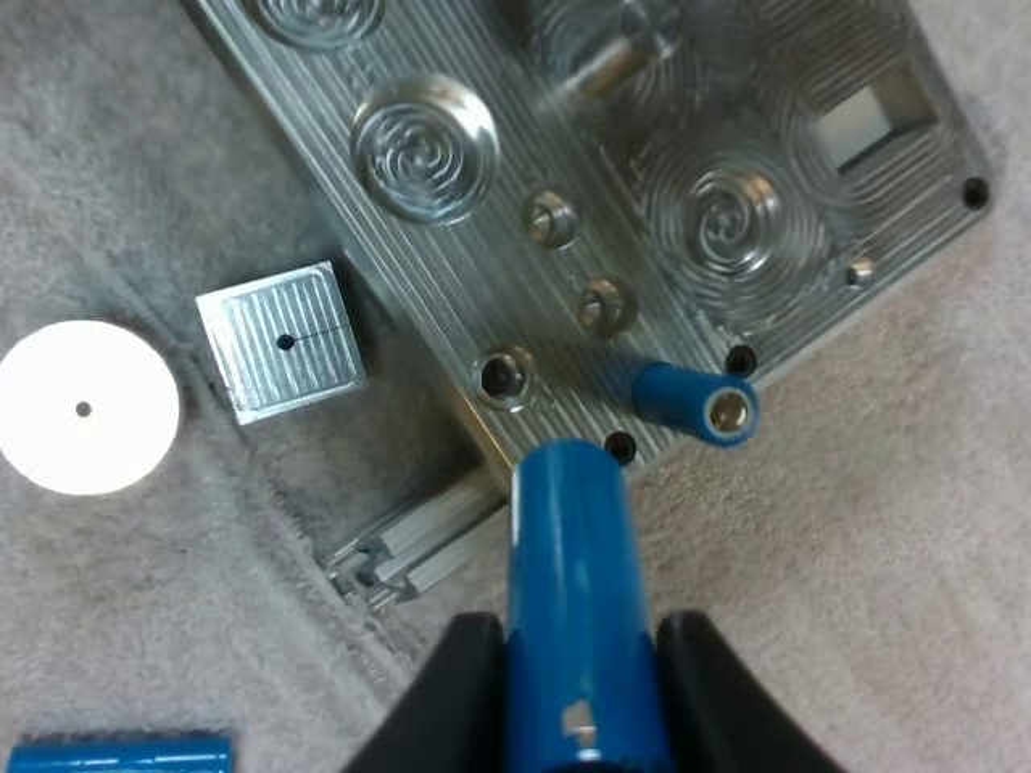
After turning this image a quarter turn counterclockwise, is the blue cylinder @ (582, 693) above or below the square grey block @ (284, 347)? Return JSON. -> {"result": "above"}
Looking from the camera, where would a wedge on the square grey block @ (284, 347) stop it from drifting sideways into the blue cylinder @ (582, 693), left or right? Return JSON. -> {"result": "right"}
